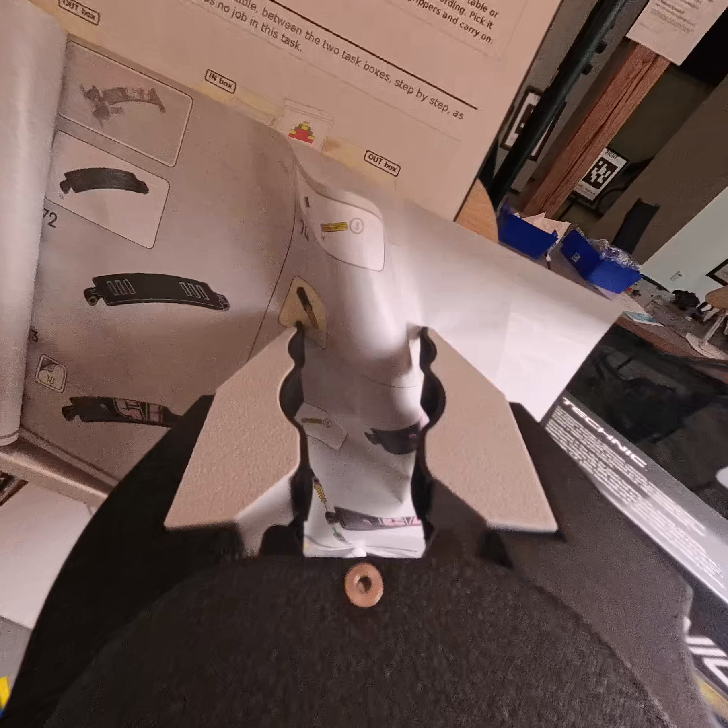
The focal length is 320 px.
Give me the depth of the spot at (52, 193).
[A] 28cm
[B] 14cm
[B]
The spot at (16, 431) nearer to the lens than the spot at (282, 459)?
[A] No
[B] Yes
[A]
What depth would a depth sensor at the camera report for the spot at (448, 385)?
[A] 10cm
[B] 21cm
[A]
If you measured straight from the spot at (52, 193) to the spot at (414, 671) with a ruler, what would you get?
[A] 20cm
[B] 11cm
[C] 6cm
[A]
Give me the depth of the spot at (414, 671).
[A] 2cm
[B] 4cm
[C] 9cm
[B]
How far from the camera would you say the spot at (661, 283) is?
[A] 308cm
[B] 141cm
[A]
